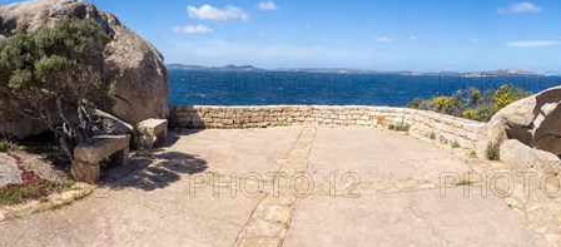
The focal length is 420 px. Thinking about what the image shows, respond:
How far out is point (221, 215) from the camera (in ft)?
23.3

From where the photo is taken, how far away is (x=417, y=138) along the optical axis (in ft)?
42.7

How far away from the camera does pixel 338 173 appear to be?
9.25 meters

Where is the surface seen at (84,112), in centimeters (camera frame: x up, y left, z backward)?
(22, 394, -885)

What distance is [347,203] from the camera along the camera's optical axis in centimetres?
747

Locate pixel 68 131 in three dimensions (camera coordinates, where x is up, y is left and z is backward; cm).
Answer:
(-16, 428, -889)

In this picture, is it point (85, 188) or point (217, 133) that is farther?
point (217, 133)

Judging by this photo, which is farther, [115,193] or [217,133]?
[217,133]

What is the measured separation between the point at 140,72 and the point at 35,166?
476cm

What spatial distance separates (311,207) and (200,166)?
11.1ft

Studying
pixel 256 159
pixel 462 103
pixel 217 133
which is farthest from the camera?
pixel 462 103

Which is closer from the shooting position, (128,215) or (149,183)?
(128,215)

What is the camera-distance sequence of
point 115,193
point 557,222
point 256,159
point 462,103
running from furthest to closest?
point 462,103
point 256,159
point 115,193
point 557,222

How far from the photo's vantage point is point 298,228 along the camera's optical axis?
21.5 feet

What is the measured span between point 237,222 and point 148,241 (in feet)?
4.61

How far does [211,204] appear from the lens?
7461mm

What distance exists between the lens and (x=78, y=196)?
7.13 m

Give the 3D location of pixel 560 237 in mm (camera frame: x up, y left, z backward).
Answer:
(-1616, -3969, -5662)

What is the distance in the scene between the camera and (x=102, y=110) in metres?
10.2

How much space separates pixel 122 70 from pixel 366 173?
7119mm

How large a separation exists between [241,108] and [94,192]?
8.16 m

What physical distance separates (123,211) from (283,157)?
4729mm

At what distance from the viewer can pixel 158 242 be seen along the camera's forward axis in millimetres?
6106
